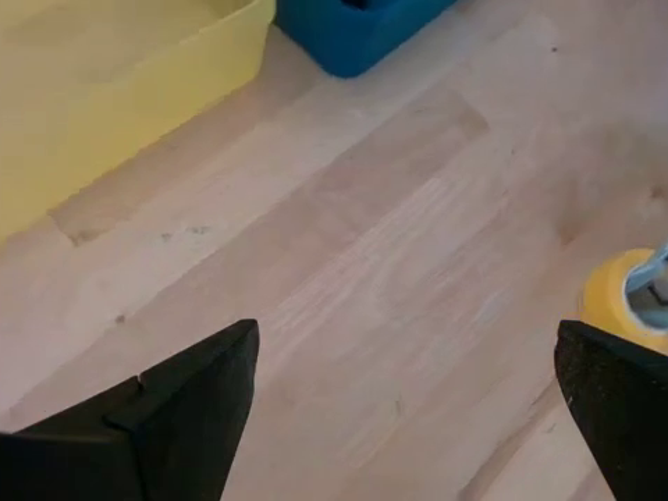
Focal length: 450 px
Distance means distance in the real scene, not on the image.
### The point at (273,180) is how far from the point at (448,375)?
6.1in

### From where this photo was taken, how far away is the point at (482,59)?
12.7in

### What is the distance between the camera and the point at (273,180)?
10.8in

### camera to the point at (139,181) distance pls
10.4in

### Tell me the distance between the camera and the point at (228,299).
9.9in

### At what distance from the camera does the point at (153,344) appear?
9.4in

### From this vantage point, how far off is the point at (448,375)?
9.9in

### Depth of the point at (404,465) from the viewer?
9.2in

